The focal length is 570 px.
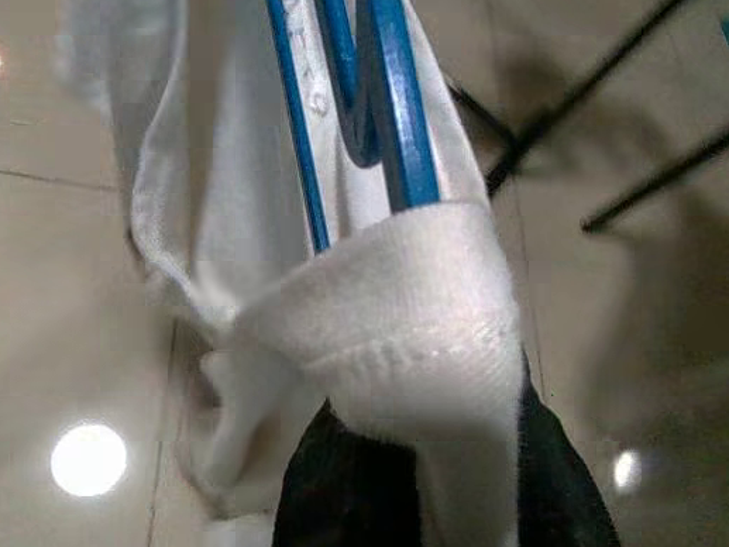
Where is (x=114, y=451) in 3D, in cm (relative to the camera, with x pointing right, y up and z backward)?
(-31.0, -22.3, -71.5)

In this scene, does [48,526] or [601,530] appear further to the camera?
[48,526]

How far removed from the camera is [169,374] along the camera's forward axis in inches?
30.89

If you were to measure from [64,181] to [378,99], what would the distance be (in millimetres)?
904

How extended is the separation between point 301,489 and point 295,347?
18mm

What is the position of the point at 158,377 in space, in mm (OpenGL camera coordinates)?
(-278, -141, -778)

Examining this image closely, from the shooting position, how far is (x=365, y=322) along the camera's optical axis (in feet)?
0.20

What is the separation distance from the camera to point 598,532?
0.200ft

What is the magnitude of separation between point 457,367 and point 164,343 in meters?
0.81

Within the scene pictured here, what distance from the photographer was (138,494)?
70.2cm

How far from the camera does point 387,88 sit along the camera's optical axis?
0.07 metres

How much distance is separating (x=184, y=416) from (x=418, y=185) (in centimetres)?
76.8

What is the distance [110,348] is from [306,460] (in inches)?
30.87

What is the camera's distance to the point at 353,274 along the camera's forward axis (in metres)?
0.06

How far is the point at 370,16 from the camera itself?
0.08 metres

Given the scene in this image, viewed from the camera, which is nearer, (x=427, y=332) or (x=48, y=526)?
(x=427, y=332)

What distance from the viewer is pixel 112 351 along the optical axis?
2.544 feet

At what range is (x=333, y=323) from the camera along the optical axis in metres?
0.06

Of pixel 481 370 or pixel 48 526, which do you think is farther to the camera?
pixel 48 526

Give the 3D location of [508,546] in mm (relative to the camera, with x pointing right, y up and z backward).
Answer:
(15, -29, -61)
